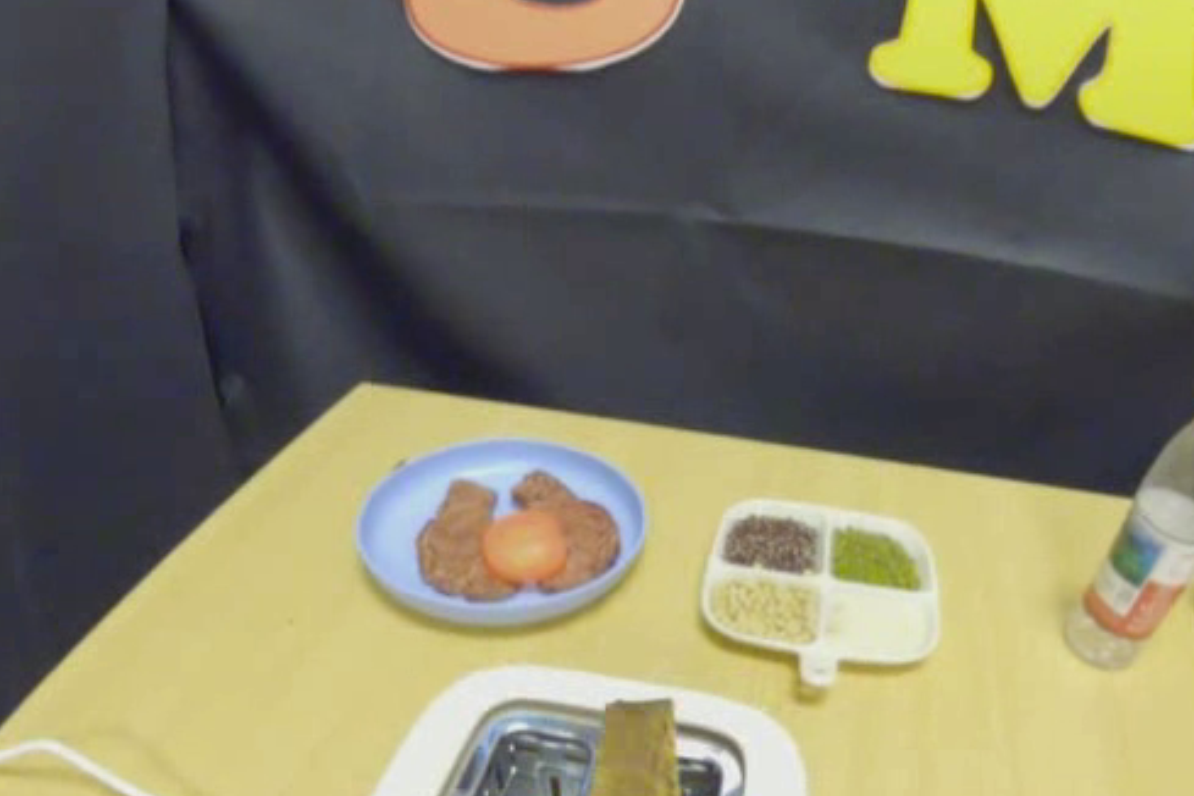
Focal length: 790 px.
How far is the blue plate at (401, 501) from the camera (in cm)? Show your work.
True span ~ 20.4 cm
Opposite edges: (357, 533), (643, 533)
Span in pixels = 643 - 357 = 286 px
Depth = focal length * true span / span in pixels = 790 * 20.4 / 286 = 56.3 cm
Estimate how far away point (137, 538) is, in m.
0.740
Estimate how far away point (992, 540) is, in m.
0.618
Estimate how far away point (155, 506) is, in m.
0.759
